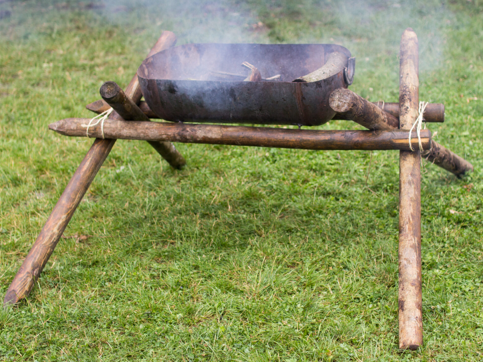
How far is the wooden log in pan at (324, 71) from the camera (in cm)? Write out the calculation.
Opposite edges: (292, 81), (347, 57)
Actual size ≈ 31.2 cm
Size in pixels = √((347 − 292)² + (81 − 57)²) = 60 px
Focal length ≈ 450 px
Distance = focal length × actual size / size in pixels = 450 × 31.2 / 60 = 234.0 cm
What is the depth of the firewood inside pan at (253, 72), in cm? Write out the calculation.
Opposite edges: (243, 80), (262, 80)
Actual size ≈ 10.1 cm
Size in pixels = 262 − 243 = 19 px
Distance = focal length × actual size / size in pixels = 450 × 10.1 / 19 = 239.2 cm
